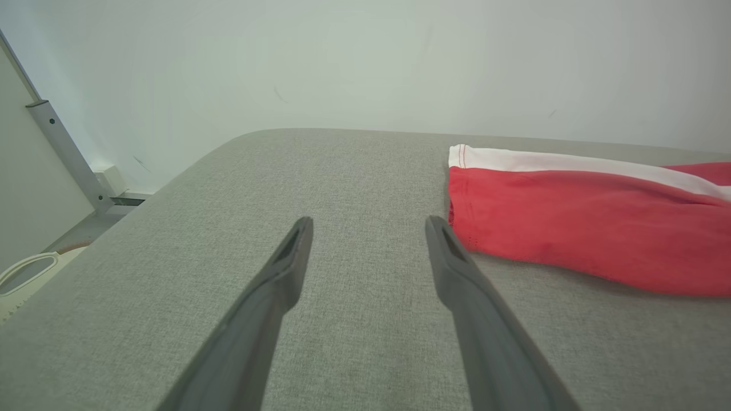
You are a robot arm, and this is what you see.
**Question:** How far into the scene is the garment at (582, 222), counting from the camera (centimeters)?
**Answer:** 22.1 centimetres

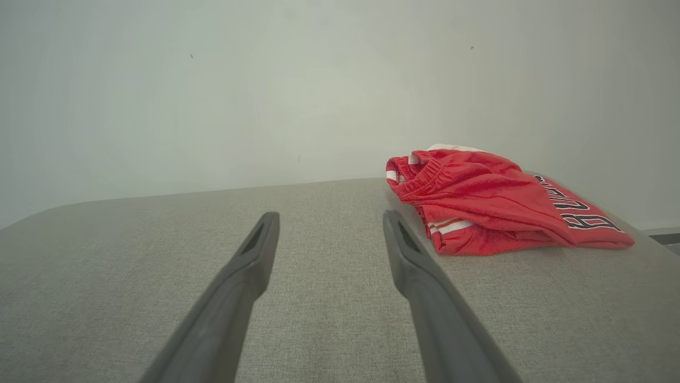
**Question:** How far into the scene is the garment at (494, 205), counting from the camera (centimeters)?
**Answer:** 26.2 centimetres

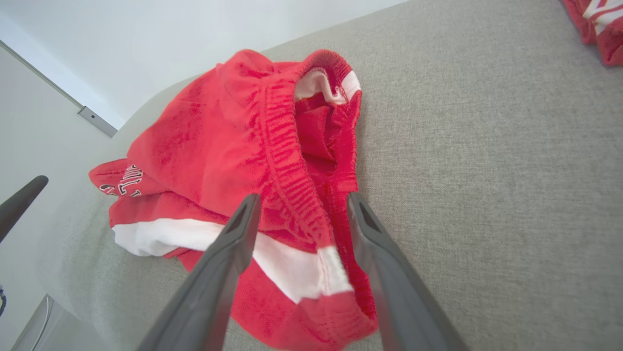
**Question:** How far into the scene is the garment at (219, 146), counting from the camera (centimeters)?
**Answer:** 16.9 centimetres

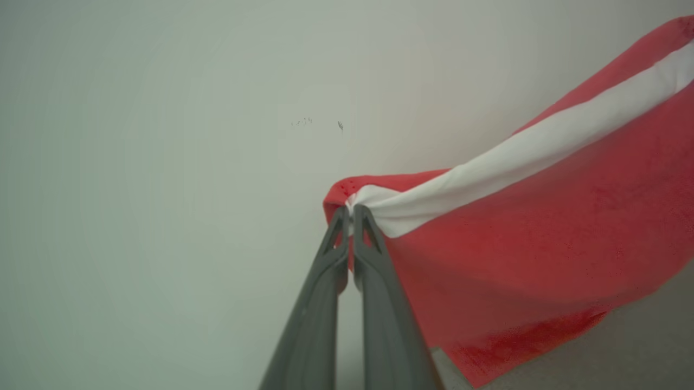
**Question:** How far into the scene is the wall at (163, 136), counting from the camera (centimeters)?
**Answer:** 24.1 centimetres

